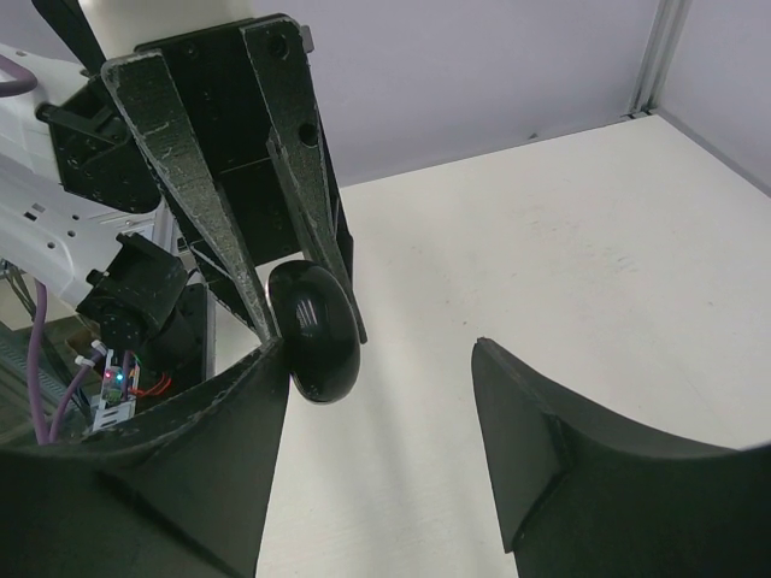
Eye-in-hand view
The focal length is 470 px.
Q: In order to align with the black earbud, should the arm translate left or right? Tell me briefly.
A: From what I can see, left.
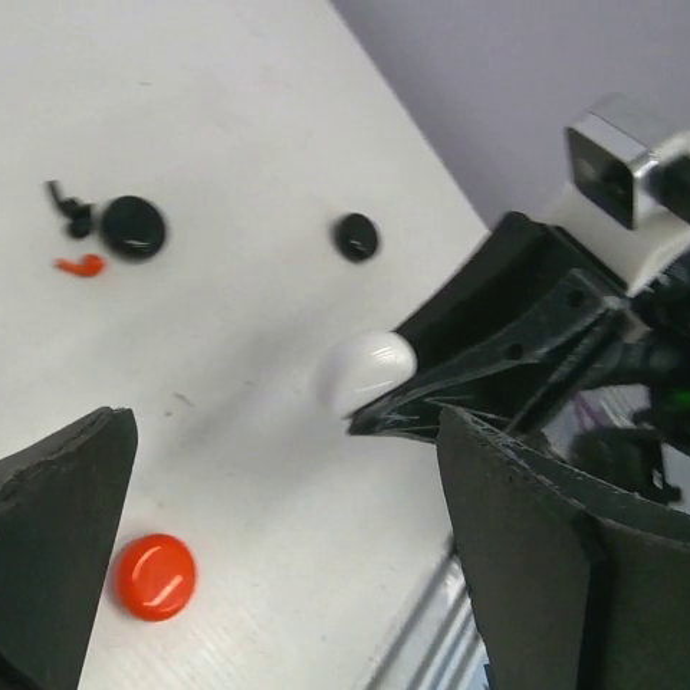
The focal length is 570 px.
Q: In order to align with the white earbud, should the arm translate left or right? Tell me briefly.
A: From what I can see, right.
